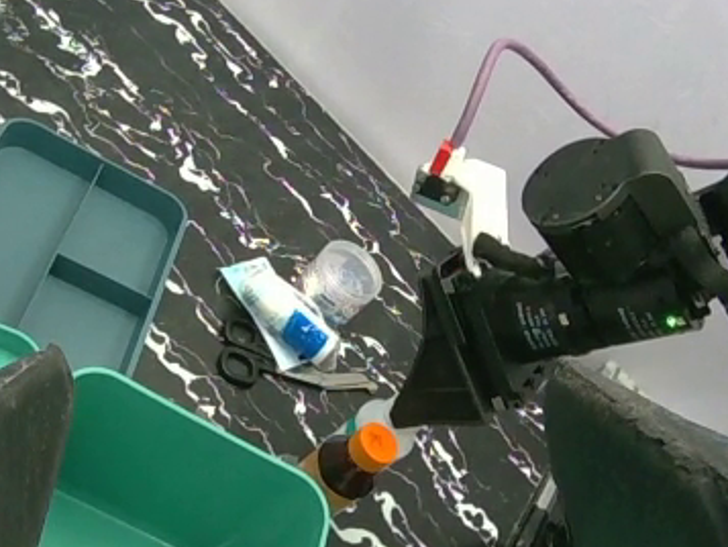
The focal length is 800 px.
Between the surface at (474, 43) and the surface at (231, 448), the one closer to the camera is the surface at (231, 448).
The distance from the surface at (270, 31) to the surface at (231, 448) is 66 cm.
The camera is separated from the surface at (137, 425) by 42 cm.
